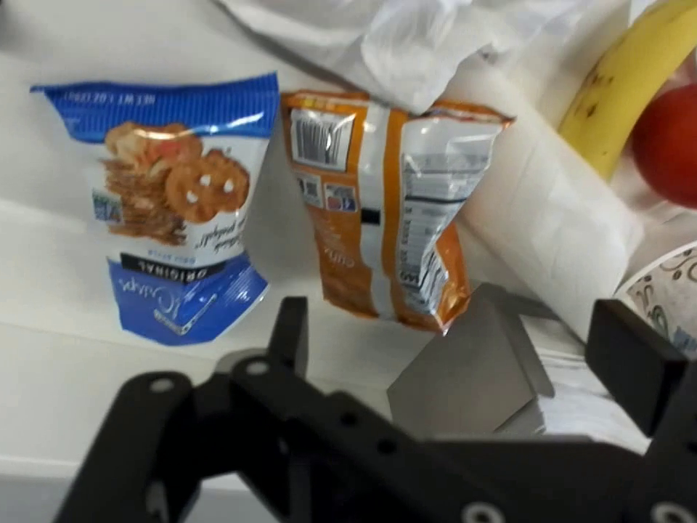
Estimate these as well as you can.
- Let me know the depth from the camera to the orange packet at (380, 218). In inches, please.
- The depth is 12.3 inches.
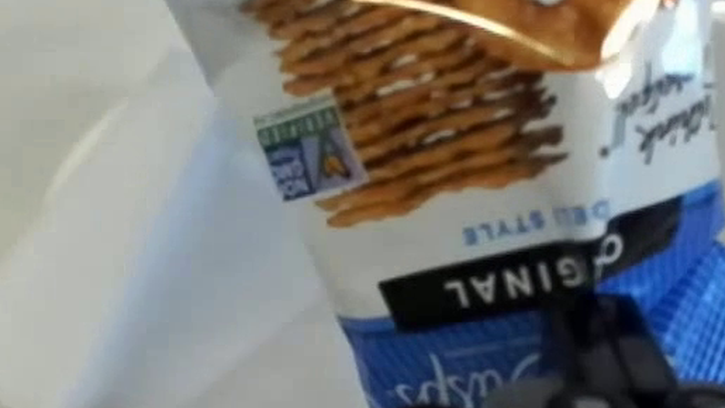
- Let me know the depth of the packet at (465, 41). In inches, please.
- The depth is 5.7 inches.
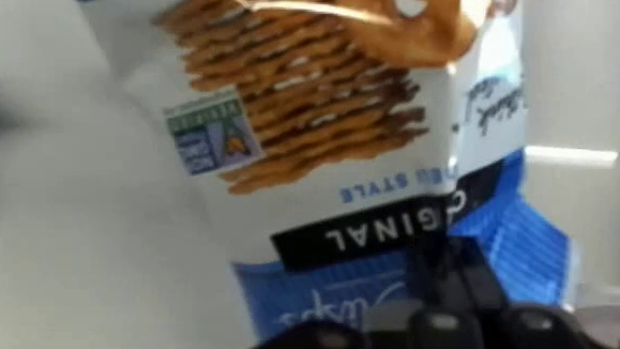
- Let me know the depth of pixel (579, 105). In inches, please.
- The depth is 11.8 inches.
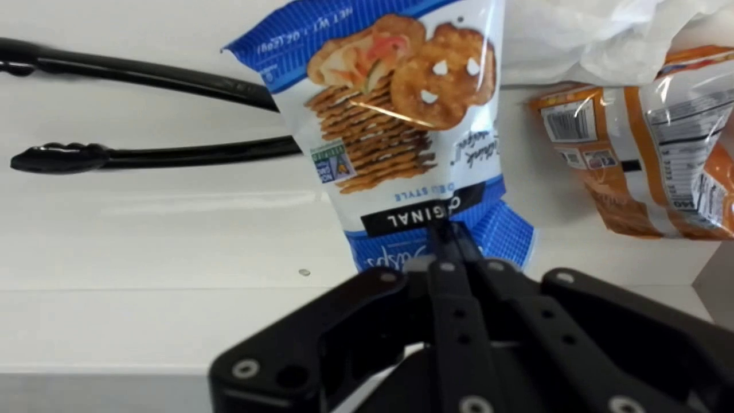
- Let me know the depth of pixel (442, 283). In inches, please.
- The depth is 4.6 inches.
